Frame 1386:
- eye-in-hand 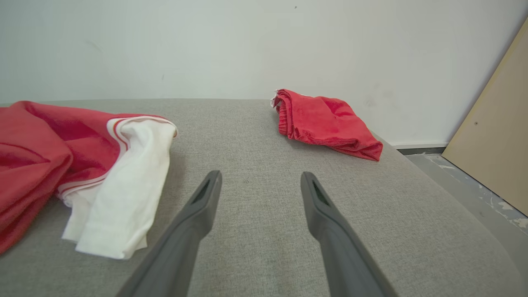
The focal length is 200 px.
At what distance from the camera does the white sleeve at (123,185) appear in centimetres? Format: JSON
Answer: {"estimate_cm": 14.3}
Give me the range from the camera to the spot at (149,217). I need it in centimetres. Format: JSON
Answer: {"estimate_cm": 14.3}
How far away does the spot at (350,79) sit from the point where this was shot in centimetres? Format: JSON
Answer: {"estimate_cm": 68.8}
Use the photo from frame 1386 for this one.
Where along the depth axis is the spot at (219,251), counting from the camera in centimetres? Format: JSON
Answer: {"estimate_cm": 16.5}
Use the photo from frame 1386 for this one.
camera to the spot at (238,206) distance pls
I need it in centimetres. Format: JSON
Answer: {"estimate_cm": 19.8}
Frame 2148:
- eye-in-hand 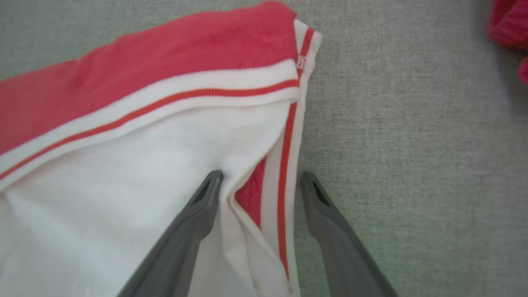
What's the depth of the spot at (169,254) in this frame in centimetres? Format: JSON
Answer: {"estimate_cm": 6.2}
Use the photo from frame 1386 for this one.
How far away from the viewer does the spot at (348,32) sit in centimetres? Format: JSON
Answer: {"estimate_cm": 60.0}
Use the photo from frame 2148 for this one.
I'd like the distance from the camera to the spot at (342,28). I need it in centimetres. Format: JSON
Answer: {"estimate_cm": 9.8}
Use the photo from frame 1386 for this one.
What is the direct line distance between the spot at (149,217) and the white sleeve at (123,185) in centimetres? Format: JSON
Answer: {"estimate_cm": 2.9}
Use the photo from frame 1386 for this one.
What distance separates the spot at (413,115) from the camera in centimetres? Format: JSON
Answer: {"estimate_cm": 83.1}
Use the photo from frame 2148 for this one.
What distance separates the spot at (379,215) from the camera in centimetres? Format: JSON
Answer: {"estimate_cm": 8.9}
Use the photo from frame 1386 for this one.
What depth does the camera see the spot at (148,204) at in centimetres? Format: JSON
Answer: {"estimate_cm": 14.5}
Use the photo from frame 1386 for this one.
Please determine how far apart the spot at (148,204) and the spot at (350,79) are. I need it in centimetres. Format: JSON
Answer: {"estimate_cm": 71.9}
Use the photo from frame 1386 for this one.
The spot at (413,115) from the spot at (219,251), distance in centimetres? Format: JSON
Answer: {"estimate_cm": 96.7}
